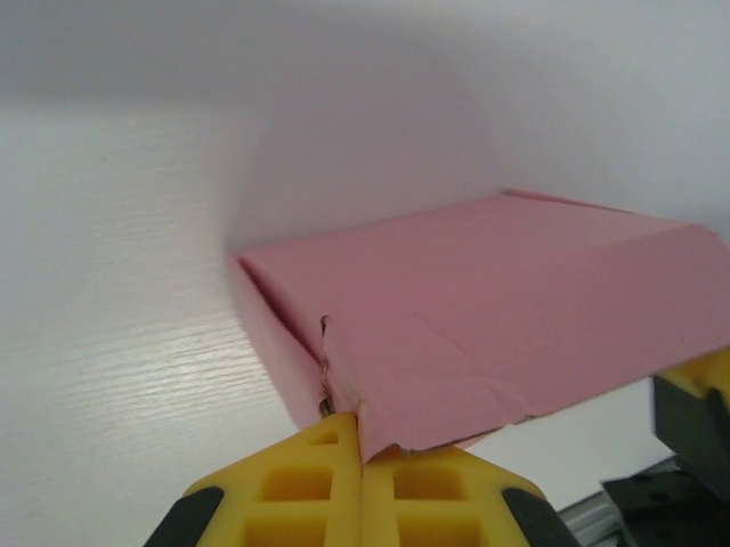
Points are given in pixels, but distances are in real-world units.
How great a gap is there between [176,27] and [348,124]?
0.07 m

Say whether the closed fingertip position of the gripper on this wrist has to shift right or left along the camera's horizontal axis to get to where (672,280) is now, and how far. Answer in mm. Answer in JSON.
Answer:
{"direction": "right", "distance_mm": 86}

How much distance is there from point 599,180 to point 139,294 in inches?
10.85

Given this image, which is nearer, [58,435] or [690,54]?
[58,435]

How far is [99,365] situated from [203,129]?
0.10 m

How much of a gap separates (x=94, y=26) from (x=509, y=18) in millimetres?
184

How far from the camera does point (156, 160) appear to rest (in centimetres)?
16.7

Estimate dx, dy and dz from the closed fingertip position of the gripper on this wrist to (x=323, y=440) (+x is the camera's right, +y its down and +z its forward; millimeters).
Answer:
(-9, -4, -13)

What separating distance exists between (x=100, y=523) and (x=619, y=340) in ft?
0.73

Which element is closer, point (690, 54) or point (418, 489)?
point (418, 489)

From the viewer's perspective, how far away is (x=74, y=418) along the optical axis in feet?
0.59

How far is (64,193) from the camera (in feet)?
0.51

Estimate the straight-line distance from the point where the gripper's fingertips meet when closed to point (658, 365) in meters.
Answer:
0.07

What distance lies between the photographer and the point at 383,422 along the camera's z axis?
0.246 ft

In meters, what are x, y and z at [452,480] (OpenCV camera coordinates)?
(0.014, 0.033, 0.070)

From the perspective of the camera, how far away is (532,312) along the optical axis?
0.10 m

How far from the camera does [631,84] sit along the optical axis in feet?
0.91

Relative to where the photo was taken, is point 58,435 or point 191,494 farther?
point 58,435

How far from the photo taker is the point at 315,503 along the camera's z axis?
6.0 centimetres

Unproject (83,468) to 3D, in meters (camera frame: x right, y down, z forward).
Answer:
(-0.118, 0.083, 0.188)

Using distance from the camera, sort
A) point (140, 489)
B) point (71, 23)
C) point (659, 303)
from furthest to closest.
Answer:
point (140, 489), point (71, 23), point (659, 303)

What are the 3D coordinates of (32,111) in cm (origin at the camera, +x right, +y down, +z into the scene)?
(-10.8, -5.4, 14.6)

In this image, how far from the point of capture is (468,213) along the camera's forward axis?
21.5 cm

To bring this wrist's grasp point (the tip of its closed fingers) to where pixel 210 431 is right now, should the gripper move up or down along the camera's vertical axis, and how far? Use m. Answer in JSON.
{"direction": "down", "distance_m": 0.040}

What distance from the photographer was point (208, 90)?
16.8cm

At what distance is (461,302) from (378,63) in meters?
0.14

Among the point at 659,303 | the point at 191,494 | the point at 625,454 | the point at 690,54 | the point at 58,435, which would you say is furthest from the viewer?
the point at 625,454
